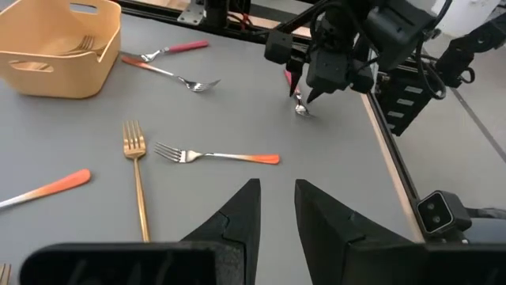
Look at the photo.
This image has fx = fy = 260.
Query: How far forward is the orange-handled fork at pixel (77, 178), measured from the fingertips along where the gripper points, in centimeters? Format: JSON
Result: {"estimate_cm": 16.9}
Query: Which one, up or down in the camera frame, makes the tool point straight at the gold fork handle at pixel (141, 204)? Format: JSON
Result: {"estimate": "down"}
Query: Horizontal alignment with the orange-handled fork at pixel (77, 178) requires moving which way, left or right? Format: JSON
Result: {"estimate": "left"}
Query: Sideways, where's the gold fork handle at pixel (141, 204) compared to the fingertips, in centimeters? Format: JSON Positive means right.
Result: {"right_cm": -14.0}
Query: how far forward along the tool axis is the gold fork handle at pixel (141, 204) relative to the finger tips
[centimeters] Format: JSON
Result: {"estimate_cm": 15.1}
